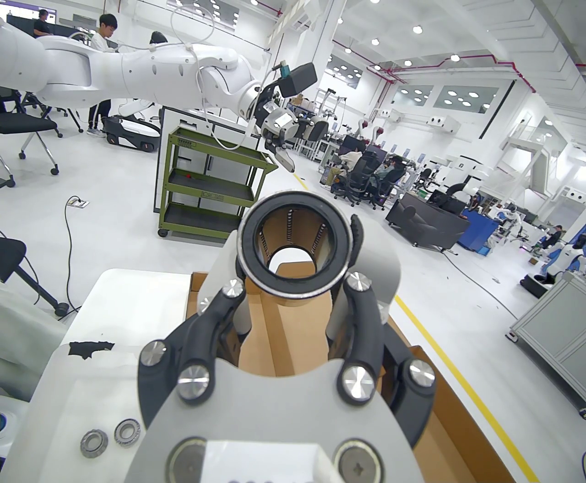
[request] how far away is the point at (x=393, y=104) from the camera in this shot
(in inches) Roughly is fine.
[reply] 254 inches
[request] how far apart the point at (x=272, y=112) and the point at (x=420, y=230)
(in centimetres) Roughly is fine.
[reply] 332 centimetres
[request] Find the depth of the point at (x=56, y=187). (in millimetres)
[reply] 1721 millimetres
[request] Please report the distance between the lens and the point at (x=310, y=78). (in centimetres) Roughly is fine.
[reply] 36 centimetres
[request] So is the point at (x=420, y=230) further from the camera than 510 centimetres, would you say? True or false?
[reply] false
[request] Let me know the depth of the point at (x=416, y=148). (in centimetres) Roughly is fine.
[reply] 613 centimetres
